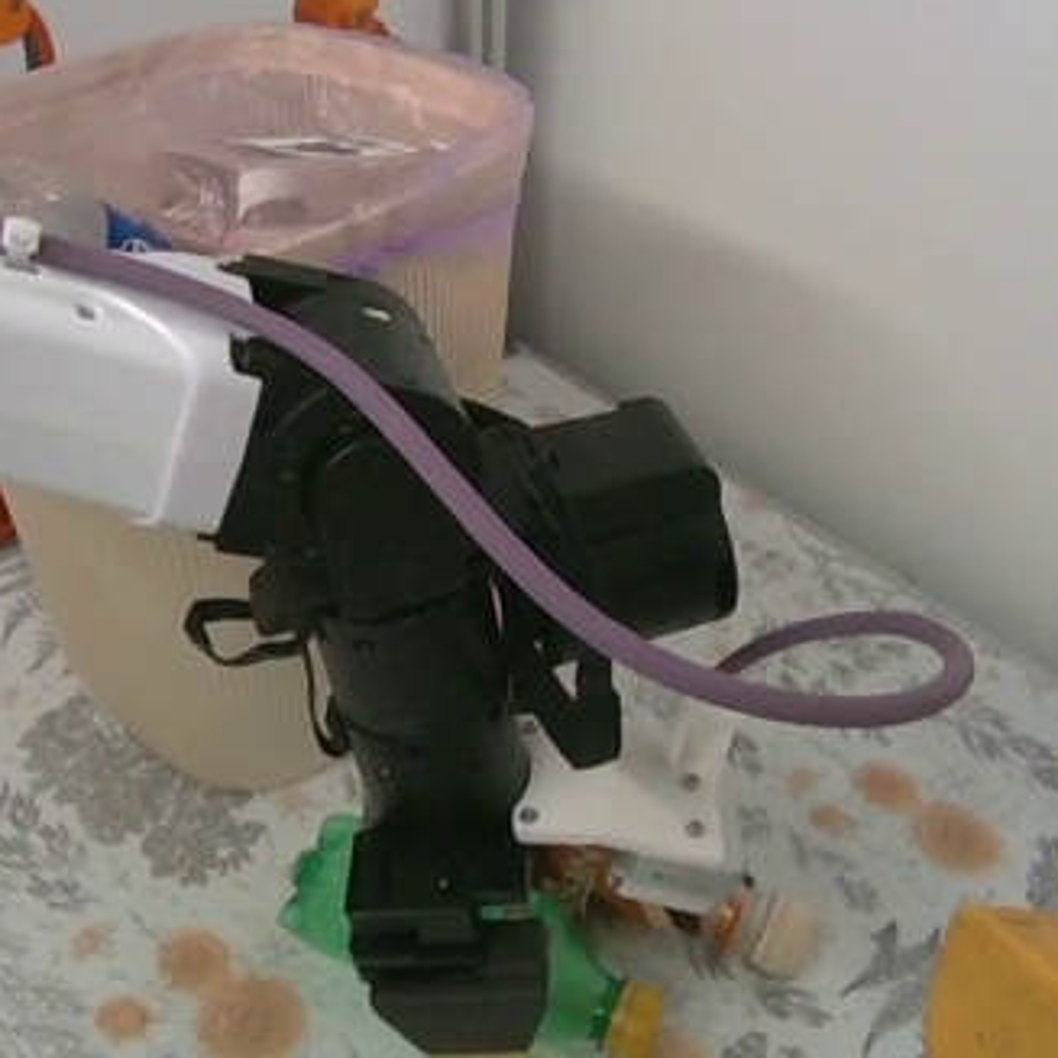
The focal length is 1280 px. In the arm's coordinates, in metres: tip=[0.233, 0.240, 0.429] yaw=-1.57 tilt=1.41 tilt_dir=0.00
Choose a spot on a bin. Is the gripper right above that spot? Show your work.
Bin: at (422, 176)
Where the gripper would land: below the picture
Error right in the picture ≈ 0.003 m
Error up in the picture ≈ 0.431 m
Picture right, in the arm's axes = (cos(yaw), sin(yaw)) = (cos(-1.57), sin(-1.57)) = (0.001, -1.000)
Picture up, in the arm's axes = (-sin(yaw), cos(yaw)) = (1.000, 0.001)
Move = error right × picture right + error up × picture up = 0.003 × (0.001, -1.000) + 0.431 × (1.000, 0.001) = (0.431, -0.003) m
New position = tip + move = (0.233, 0.240) + (0.431, -0.003) = (0.664, 0.237) m
Distance to move = √(0.431² + (-0.003)²) = 0.431 m
Lined up (within 0.02 m)? 0.431 ≥ 0.02, so no
